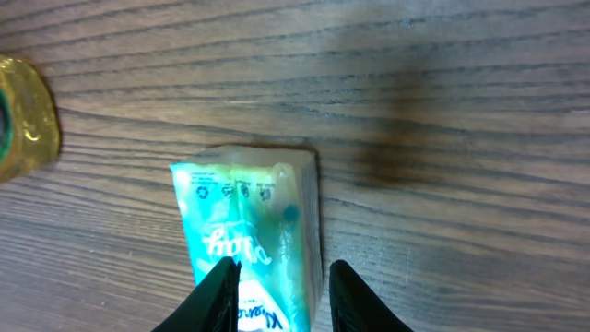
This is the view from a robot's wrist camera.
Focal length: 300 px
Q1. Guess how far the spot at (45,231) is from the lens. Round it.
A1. 18 cm.

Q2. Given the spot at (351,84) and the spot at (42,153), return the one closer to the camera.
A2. The spot at (351,84).

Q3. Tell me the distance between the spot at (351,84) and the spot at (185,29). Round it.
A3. 7 cm.

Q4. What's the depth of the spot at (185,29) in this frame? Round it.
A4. 12 cm.

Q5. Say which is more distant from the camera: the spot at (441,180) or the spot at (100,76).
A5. The spot at (100,76).

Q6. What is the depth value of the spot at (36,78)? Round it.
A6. 14 cm.

